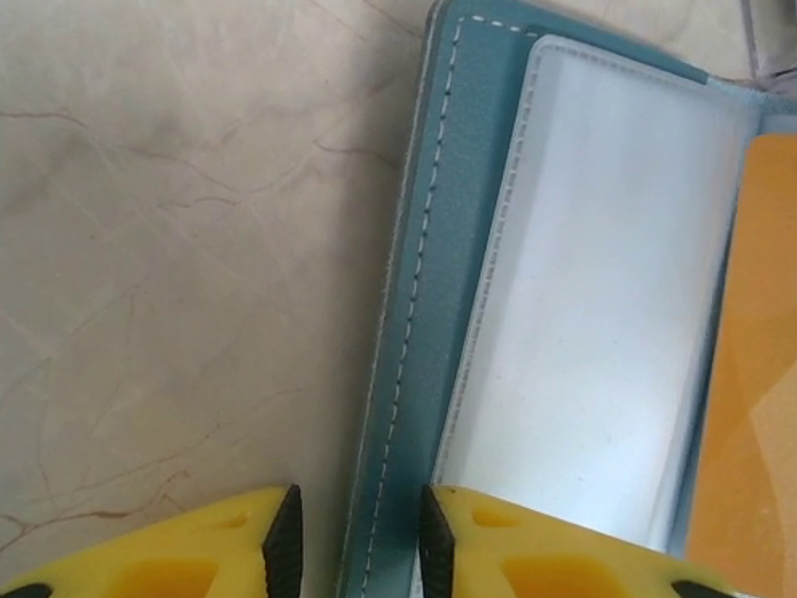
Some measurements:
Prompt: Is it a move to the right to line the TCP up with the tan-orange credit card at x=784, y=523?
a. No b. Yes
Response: b.

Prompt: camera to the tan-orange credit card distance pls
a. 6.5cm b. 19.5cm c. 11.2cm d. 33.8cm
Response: c.

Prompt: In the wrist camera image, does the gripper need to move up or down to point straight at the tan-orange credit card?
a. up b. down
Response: b.

